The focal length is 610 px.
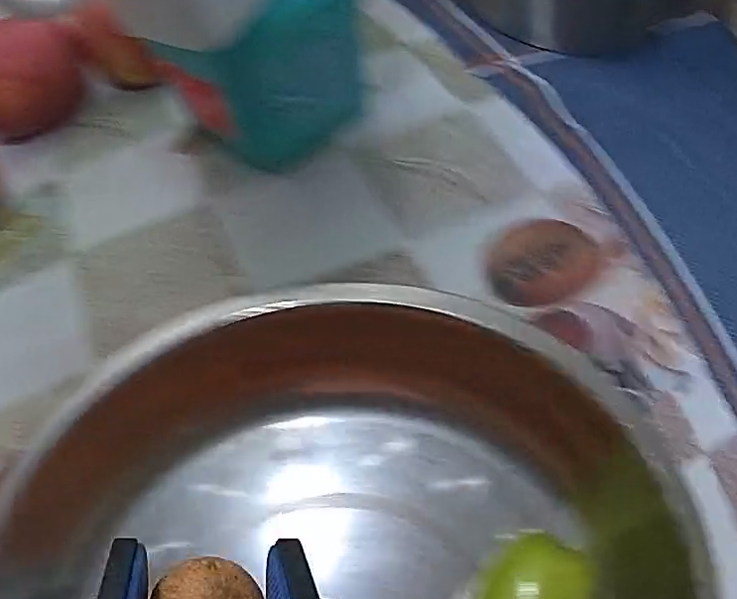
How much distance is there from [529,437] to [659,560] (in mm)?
59

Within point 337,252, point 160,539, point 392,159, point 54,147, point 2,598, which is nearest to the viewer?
point 2,598

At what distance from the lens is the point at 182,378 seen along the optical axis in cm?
19.4

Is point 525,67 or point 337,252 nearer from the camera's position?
point 337,252

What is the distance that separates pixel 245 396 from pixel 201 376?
0.017 metres

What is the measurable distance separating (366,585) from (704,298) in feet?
0.585

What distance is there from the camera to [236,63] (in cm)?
21.7

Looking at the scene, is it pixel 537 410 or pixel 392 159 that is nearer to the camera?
pixel 537 410

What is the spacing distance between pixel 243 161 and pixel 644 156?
0.636 feet

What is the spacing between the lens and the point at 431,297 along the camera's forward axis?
19.3cm

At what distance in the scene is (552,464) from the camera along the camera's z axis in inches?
7.39

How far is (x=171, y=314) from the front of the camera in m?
0.233

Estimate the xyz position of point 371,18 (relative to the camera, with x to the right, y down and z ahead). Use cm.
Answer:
(1.1, -16.7, 33.8)

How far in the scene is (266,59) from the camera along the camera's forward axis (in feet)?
0.724

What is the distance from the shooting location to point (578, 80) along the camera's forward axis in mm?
302

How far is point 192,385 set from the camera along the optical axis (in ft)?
0.641

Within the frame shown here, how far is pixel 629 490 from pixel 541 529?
3.3 cm

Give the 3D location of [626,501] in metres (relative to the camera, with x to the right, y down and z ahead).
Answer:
(0.083, 0.057, 0.170)

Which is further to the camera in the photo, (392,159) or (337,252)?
(392,159)

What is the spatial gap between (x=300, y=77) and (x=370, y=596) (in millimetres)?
197

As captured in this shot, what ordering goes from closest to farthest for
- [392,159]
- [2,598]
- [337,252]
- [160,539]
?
[2,598] → [160,539] → [337,252] → [392,159]

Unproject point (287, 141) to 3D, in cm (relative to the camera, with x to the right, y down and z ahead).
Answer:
(-3.3, -7.0, 26.2)

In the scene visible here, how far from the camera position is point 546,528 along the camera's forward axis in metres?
0.184
